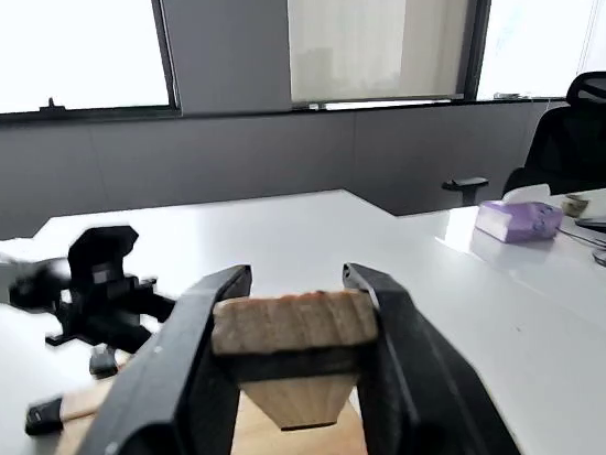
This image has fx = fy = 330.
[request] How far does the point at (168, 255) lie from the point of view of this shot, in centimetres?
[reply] That's 62.9 cm.
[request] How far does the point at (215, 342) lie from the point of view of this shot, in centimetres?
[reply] That's 6.5 cm.
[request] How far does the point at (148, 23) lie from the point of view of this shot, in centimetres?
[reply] That's 136.7 cm.
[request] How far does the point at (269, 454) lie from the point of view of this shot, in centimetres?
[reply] That's 24.9 cm.
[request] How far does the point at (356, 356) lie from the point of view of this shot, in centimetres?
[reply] That's 6.7 cm.
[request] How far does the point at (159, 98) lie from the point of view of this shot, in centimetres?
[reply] That's 145.2 cm.
